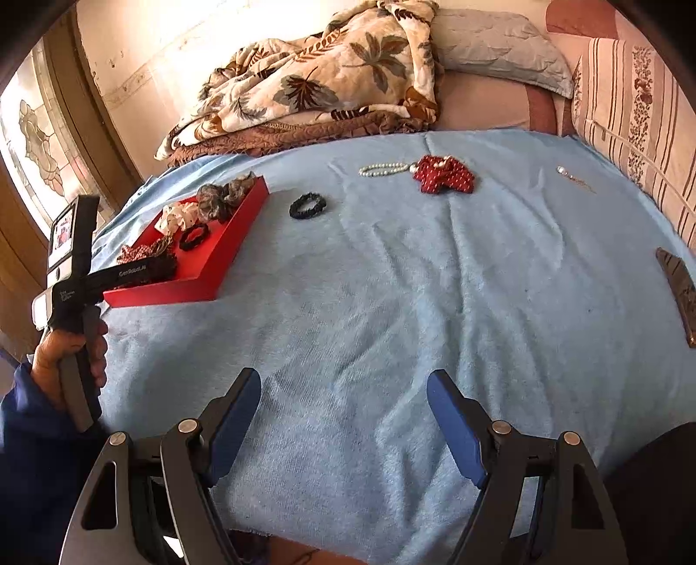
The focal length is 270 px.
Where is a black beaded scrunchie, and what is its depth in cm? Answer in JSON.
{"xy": [317, 208], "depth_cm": 33.1}
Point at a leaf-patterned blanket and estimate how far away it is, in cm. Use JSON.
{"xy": [300, 75], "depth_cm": 42.8}
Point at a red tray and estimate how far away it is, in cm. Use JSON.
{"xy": [216, 248], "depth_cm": 27.1}
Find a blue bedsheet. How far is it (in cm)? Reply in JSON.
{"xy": [530, 287], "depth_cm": 19.5}
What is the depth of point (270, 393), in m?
0.183
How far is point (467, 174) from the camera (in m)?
0.305
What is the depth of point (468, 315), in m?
0.193
